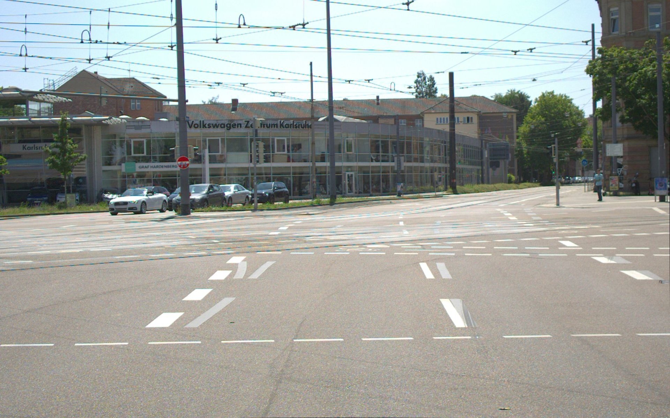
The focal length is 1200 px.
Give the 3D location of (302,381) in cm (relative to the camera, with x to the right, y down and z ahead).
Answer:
(-24, 138, 938)

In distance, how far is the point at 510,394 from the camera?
8842 mm

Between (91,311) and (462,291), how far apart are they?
17.5 feet

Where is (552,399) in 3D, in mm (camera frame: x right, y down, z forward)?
(1582, 1398, 8621)

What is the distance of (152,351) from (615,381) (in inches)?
169

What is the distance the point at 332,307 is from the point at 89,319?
3.03 metres

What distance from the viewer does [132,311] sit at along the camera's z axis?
48.0 ft

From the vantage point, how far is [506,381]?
9368 mm

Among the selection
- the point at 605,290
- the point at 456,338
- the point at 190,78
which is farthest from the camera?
the point at 190,78

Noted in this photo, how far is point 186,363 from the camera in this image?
34.1ft

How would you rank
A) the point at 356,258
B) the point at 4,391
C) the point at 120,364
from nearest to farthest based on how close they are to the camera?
the point at 4,391, the point at 120,364, the point at 356,258

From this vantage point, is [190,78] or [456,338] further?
[190,78]

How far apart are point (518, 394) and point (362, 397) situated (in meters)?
1.17

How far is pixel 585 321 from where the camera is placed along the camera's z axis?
44.1ft

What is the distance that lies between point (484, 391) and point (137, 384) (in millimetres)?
2671

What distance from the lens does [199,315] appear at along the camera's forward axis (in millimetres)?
14114

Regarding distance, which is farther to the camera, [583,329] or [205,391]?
[583,329]

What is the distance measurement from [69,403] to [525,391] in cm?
333

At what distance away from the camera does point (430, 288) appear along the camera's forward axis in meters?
17.3

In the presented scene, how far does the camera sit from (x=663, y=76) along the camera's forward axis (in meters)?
77.5

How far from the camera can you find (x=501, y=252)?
24.3 m

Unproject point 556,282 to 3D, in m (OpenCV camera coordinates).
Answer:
(3.41, 1.18, 18.24)

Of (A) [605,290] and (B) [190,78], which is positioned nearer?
(A) [605,290]
